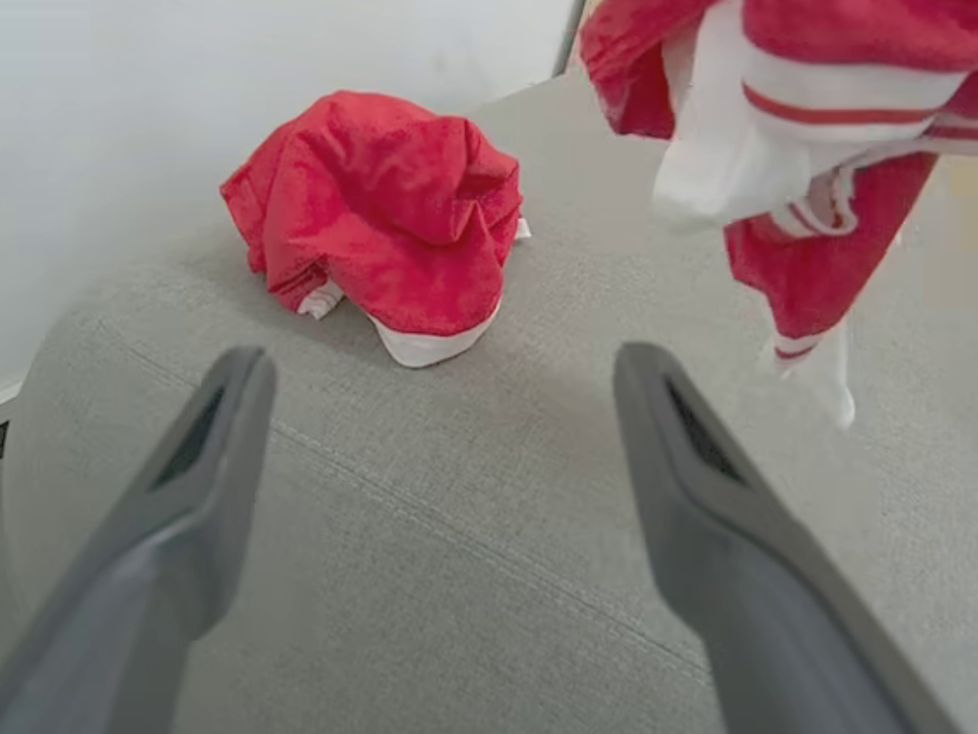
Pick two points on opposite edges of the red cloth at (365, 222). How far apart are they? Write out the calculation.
Real size ≈ 11.3 cm
Edge pixels: (351, 299), (390, 98)
Size in pixels = √((390 - 351)² + (299 - 98)²) = 205 px
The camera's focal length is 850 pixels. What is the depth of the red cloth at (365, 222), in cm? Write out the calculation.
Depth = focal length × real size / size in pixels = 850 × 11.3 / 205 = 46.9 cm
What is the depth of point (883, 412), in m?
0.486
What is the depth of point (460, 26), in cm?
123.6
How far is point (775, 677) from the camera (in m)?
0.065
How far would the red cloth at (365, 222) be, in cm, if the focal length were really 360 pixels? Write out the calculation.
Depth = focal length × real size / size in pixels = 360 × 11.3 / 205 = 19.8 cm
